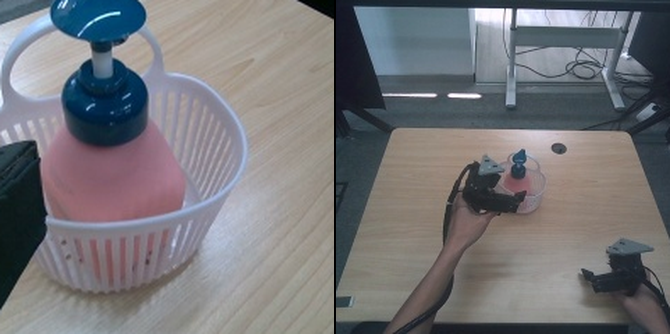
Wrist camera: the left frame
Depth to the pink pump bottle at (112, 167), please. Round it.
=> approx. 0.17 meters
What's the z-distance of the white basket at (210, 143) from the camera? Round it.
=> approx. 0.23 meters
Relative to the camera, is point (105, 27) nearer than point (321, 221)?
=> yes
Estimate the camera's range to point (54, 312). Round it.
=> approx. 0.23 meters
in the picture how much farther away point (68, 299) is than point (117, 234)
Round it.
=> approx. 0.07 meters
What's the camera's distance to point (17, 22)? Round it.
=> approx. 0.41 meters
